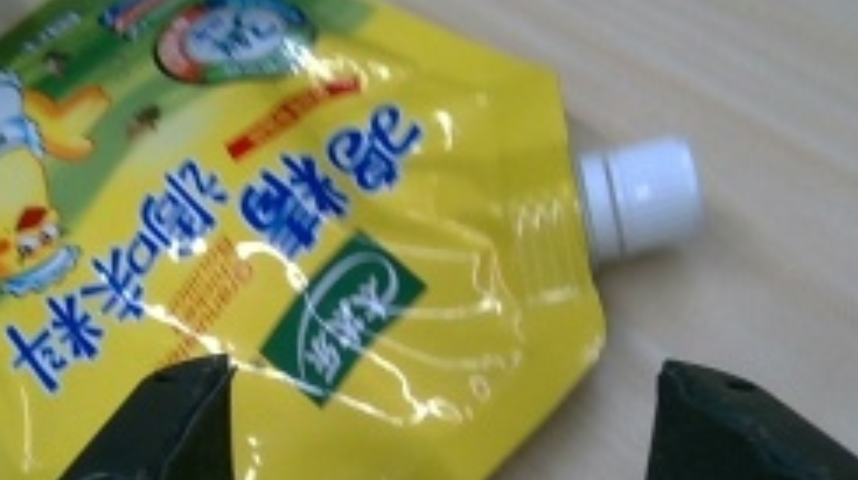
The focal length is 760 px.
Operator: Set the gripper width for the small white screw cap at (642, 197): how wide is it?
Robot: Roughly 2.3 cm.
Operator: From the camera, how far is the small white screw cap at (642, 197)?
Robot: Estimated at 15.0 cm.
